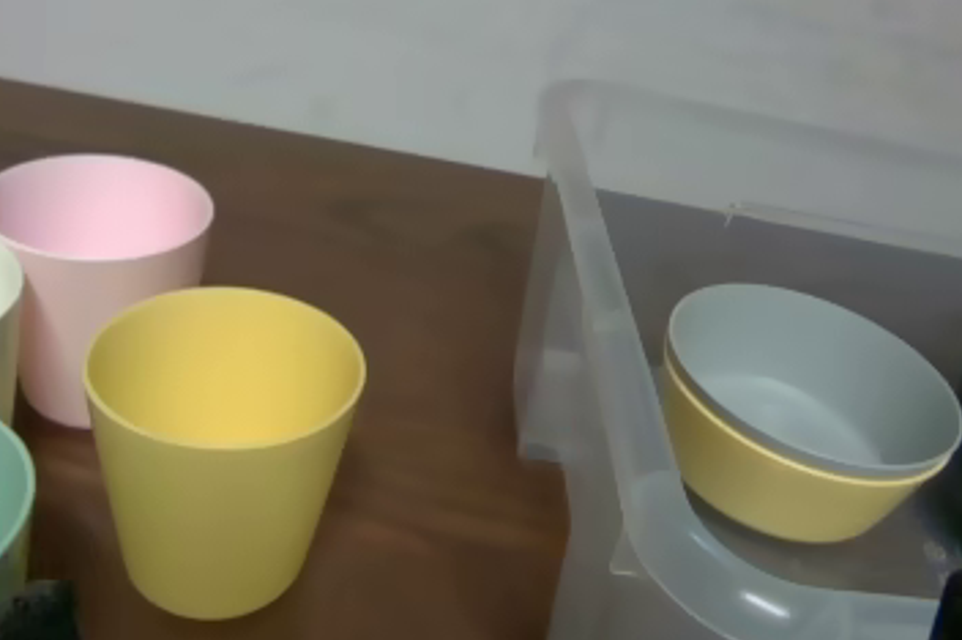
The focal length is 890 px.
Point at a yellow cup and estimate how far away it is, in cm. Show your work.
Position in the image: (225, 373)
Edge pixels: (151, 600), (251, 290)
Span in pixels = sqrt((251 - 151)^2 + (600 - 290)^2) = 326 px
True span: about 10.0 cm
Distance = focal length * true span / span in pixels = 890 * 10.0 / 326 = 27.3 cm
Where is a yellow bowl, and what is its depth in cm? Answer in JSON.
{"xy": [777, 496], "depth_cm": 32.5}
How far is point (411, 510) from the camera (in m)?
0.335
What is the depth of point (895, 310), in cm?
41.7
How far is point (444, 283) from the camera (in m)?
0.481
